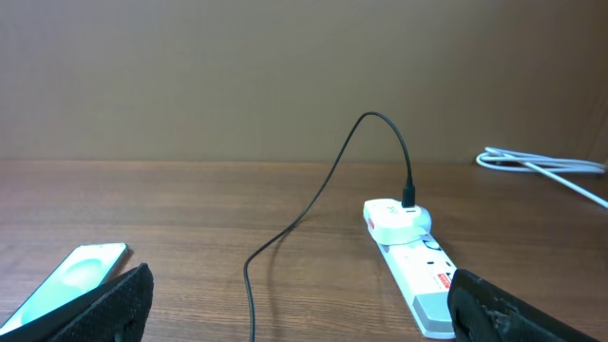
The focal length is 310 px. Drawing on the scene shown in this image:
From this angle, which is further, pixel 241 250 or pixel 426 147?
pixel 426 147

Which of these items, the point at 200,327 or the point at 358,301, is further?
the point at 358,301

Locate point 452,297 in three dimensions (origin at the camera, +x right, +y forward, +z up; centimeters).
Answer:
(4.6, 9.3, -3.9)

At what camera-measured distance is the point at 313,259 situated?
37.9 cm

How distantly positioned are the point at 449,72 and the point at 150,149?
625 mm

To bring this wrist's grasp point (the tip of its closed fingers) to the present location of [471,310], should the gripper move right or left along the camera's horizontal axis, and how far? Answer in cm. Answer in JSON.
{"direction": "right", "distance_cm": 4.6}

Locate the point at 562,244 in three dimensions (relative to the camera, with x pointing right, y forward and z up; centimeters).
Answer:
(33.9, 39.5, -9.7)

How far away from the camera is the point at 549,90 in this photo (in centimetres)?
56.4

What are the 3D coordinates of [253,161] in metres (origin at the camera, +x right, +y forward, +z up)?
(-0.103, 0.666, 0.019)

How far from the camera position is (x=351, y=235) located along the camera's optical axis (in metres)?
0.42

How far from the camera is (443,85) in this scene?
1.875ft

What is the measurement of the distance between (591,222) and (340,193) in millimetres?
361

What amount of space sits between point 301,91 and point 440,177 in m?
0.31

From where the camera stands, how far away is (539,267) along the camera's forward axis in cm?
35.8

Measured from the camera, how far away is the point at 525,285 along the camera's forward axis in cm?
33.4

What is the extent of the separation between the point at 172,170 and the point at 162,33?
0.852 ft

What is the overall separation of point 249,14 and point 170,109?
24.7cm

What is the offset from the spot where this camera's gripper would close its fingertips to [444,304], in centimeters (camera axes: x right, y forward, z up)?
(13.3, 18.9, -9.0)

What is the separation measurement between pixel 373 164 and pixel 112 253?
47.2cm

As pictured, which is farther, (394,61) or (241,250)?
(394,61)

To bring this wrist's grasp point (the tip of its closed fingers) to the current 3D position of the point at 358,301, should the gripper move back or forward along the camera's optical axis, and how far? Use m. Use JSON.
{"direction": "forward", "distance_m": 0.225}

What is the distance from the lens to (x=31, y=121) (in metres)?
0.66

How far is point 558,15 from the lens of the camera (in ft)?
1.67

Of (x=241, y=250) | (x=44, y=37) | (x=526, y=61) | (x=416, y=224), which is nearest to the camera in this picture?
(x=416, y=224)

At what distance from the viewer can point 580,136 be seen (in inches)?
23.50

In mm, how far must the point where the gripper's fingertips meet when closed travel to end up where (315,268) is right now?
283

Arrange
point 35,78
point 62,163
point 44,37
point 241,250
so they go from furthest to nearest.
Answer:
point 62,163 > point 35,78 > point 44,37 > point 241,250
